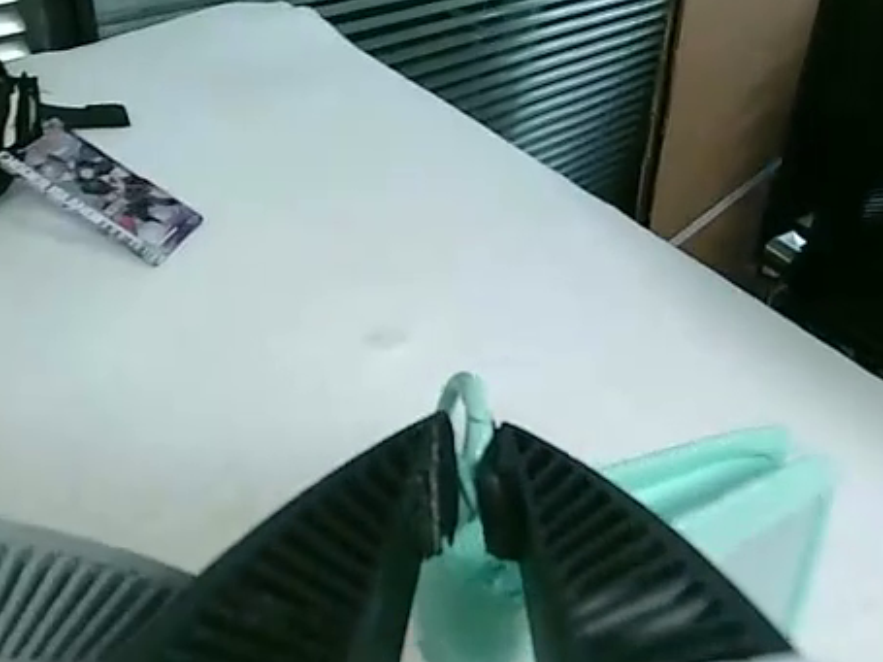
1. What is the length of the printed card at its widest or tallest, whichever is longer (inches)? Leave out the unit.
4.1
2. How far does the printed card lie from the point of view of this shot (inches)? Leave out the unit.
20.4
